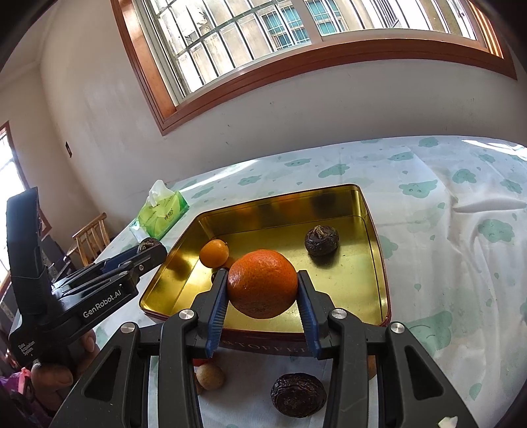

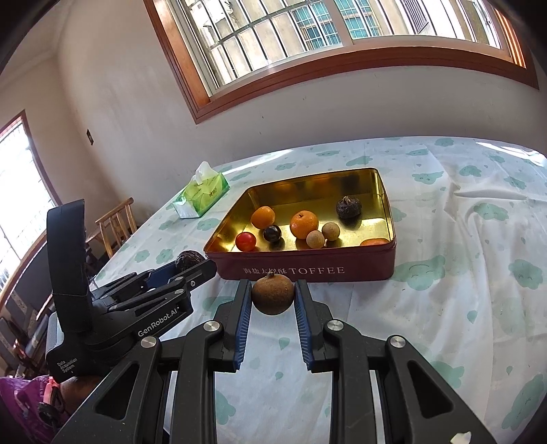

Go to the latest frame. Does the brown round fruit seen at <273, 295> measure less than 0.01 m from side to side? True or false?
false
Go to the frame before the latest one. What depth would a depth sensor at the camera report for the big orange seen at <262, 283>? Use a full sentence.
The scene depth at the big orange seen at <262, 283> is 0.098 m.
